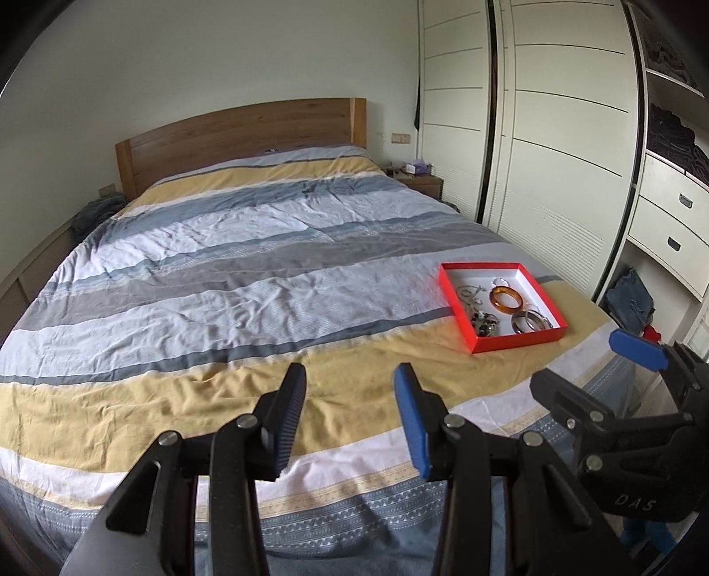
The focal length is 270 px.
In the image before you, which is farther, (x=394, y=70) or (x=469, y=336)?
(x=394, y=70)

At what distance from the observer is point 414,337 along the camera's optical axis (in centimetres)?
41.5

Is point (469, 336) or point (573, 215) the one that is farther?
point (573, 215)

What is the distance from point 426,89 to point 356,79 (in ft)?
1.843

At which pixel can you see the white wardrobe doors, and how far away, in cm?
(554, 146), 87.9 cm

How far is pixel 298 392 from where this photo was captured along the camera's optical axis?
0.350 feet

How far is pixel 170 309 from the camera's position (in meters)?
0.459

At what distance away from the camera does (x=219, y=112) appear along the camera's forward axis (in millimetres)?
1336

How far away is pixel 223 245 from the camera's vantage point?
2.280 ft

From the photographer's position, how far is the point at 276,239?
0.713m

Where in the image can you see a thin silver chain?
(470, 293)

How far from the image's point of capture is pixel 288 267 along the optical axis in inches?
22.97

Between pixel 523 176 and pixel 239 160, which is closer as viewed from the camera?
pixel 523 176

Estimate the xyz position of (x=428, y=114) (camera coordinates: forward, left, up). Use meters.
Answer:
(1.710, -0.602, 1.438)

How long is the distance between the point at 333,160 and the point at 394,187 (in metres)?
0.531

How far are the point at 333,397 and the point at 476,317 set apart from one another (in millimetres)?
285

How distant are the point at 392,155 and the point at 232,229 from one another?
1671 mm

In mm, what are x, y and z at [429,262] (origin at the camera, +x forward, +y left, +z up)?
(587, -175, 81)

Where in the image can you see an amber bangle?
[506,298]

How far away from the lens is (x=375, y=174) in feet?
4.583
